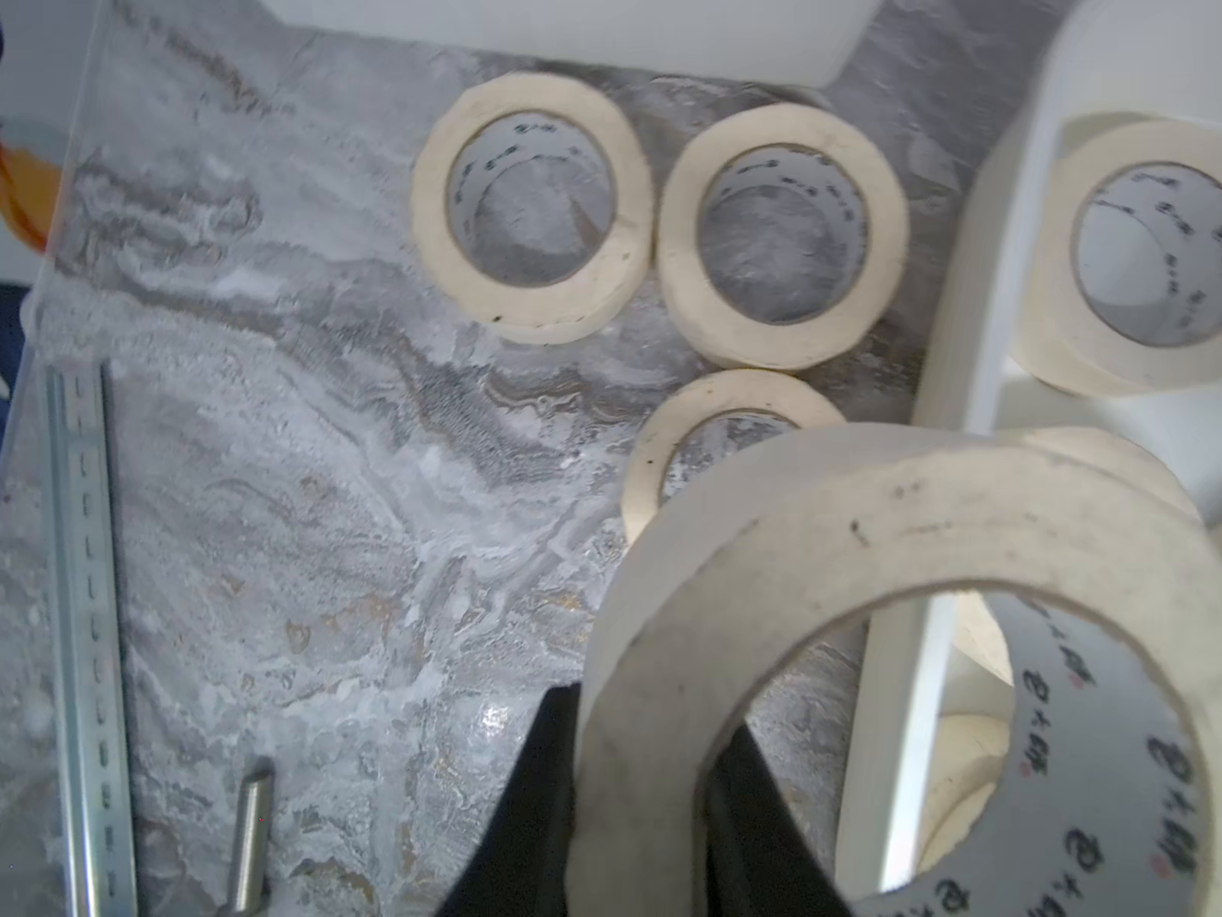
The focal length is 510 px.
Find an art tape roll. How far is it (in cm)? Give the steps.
Pixel: (528, 116)
Edge pixels: (527, 342), (535, 73)
Size in the image = √((535 - 527)² + (342 - 73)²) = 269 px
True size ≈ 12.0 cm
Depth = focal length × true size / size in the image = 510 × 12.0 / 269 = 22.8 cm
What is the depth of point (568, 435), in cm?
26.9
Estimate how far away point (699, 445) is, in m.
0.268
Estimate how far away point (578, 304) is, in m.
0.236
